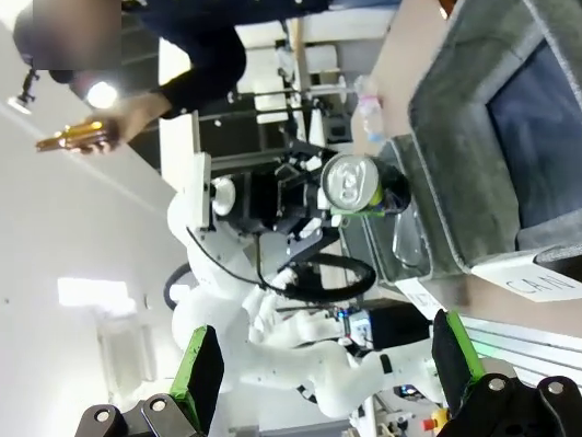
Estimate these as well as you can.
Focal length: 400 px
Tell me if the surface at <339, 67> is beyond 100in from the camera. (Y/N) Y
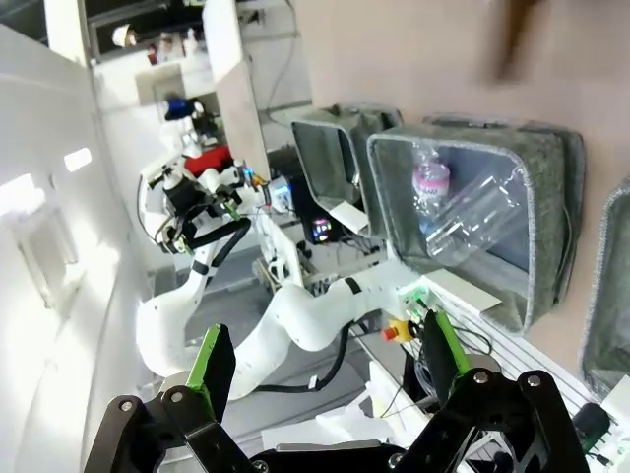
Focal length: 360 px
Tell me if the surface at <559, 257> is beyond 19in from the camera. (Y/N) N
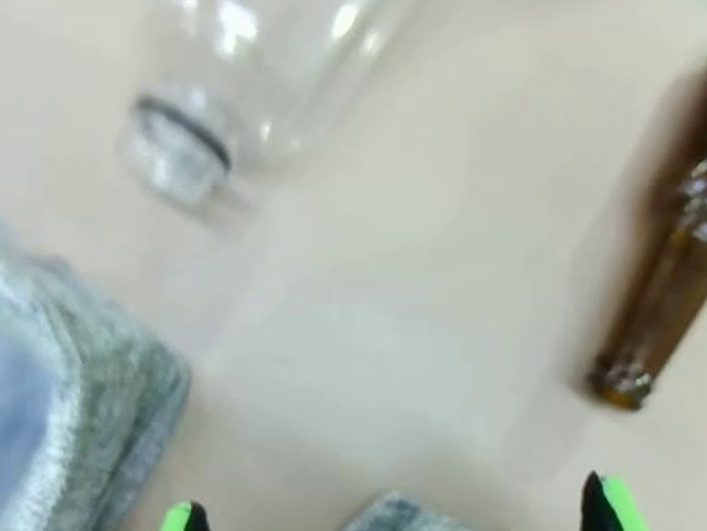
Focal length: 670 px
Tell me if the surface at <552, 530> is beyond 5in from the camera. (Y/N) Y
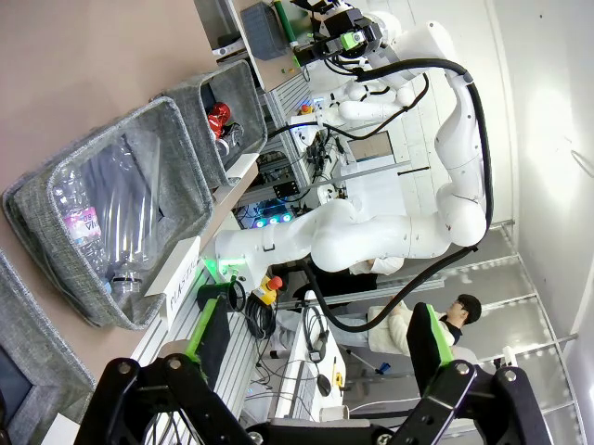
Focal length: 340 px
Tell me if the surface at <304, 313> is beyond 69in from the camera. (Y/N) N
